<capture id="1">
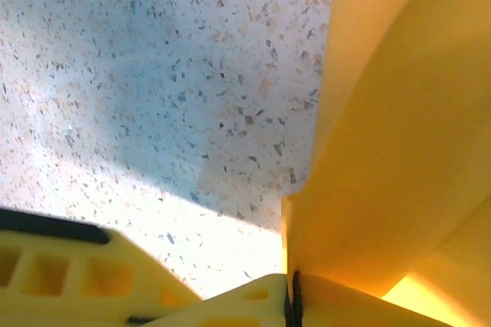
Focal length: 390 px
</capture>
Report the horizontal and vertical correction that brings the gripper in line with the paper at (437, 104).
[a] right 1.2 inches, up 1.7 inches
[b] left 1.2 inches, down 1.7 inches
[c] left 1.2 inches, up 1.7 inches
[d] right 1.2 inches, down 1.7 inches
[a] right 1.2 inches, up 1.7 inches

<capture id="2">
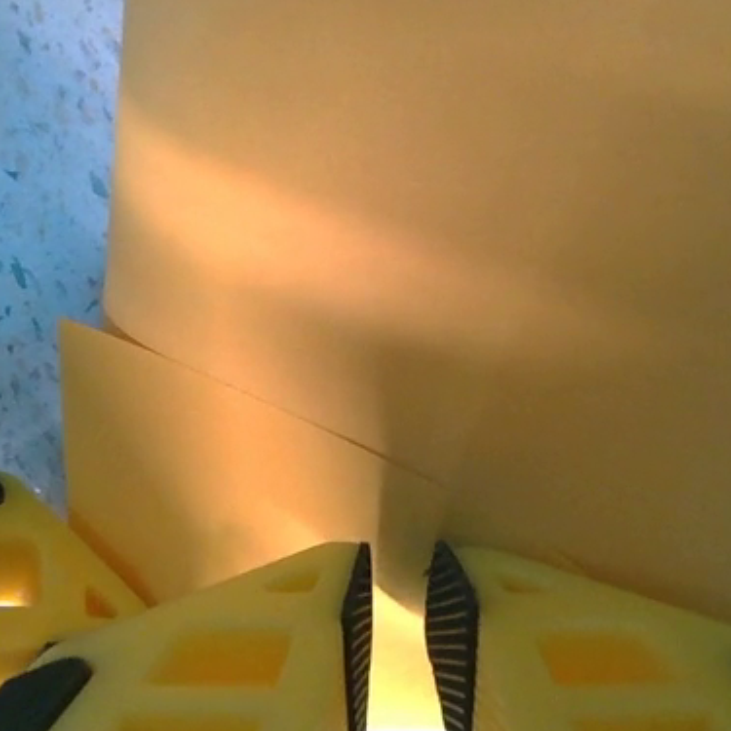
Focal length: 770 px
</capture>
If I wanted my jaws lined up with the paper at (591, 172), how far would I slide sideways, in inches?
Right 0.6 inches

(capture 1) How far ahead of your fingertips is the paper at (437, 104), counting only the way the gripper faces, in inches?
0.4 inches

